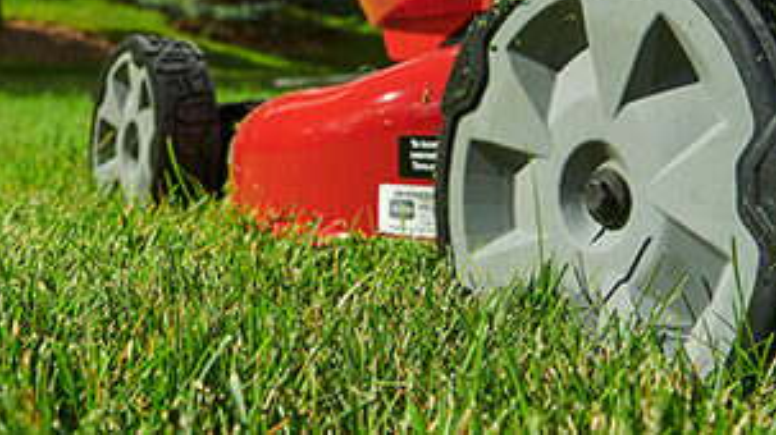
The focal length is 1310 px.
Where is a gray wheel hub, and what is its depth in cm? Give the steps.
Pixel: (124, 131)
Edges: (124, 195), (126, 52)
Span in the image = √((126 − 124)² + (195 − 52)²) = 143 px
Real span ≈ 14.7 cm
Depth = focal length × real span / span in the image = 1310 × 14.7 / 143 = 134.7 cm
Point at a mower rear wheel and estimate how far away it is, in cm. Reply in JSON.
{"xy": [664, 139], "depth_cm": 78.0}
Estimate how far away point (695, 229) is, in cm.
76.3
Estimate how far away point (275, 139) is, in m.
1.158
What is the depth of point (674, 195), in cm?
77.3
